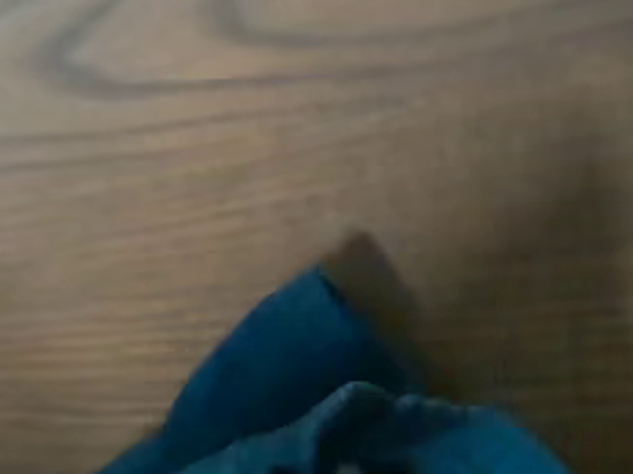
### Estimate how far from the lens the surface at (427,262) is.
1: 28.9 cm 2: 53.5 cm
1

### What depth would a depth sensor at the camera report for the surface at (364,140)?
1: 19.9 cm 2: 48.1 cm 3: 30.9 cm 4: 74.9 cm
3

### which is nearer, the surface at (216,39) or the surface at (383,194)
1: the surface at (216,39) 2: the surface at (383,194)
2

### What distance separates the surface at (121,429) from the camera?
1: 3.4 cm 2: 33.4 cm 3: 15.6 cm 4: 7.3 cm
2

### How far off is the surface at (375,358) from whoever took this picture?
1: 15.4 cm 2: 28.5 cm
2

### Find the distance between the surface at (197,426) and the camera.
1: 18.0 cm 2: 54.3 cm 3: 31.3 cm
3

